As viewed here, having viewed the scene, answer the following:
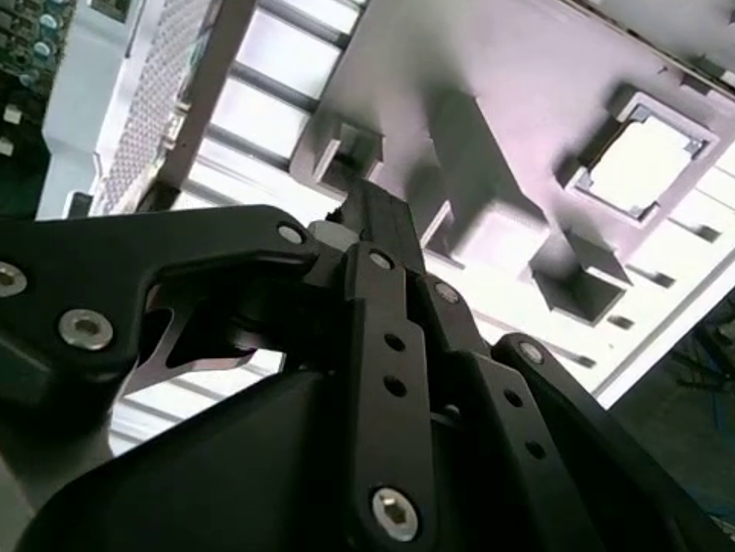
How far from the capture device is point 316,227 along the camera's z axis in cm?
13.7

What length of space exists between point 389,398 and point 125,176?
19.3 centimetres

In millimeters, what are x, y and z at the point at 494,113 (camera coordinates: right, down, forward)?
(70, -90, 337)

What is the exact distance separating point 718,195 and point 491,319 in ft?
0.516

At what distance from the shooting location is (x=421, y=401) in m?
0.087

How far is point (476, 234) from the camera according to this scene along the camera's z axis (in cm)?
21.8

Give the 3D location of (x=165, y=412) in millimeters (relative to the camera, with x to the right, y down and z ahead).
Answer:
(-159, 107, 469)

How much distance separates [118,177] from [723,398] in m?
1.778

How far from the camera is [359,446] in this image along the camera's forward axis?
7.2cm

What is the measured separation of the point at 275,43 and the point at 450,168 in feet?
0.391

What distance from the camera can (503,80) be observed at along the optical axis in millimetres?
326

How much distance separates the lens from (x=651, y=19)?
1.019 feet

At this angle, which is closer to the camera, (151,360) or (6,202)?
(151,360)

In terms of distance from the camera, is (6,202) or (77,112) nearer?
(77,112)

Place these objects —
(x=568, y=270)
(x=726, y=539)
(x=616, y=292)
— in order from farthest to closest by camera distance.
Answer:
(x=568, y=270), (x=616, y=292), (x=726, y=539)

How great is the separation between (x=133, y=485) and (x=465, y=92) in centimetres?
30.4

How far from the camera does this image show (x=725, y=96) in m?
0.310

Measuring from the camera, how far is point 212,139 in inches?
13.69

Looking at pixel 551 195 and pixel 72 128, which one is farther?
pixel 551 195

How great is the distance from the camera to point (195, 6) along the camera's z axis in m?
0.227

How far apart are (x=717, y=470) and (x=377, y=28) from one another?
191.8 cm

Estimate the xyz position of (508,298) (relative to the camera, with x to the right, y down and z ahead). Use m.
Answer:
(0.094, 0.015, 0.414)

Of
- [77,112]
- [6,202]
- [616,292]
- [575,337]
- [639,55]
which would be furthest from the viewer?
[575,337]
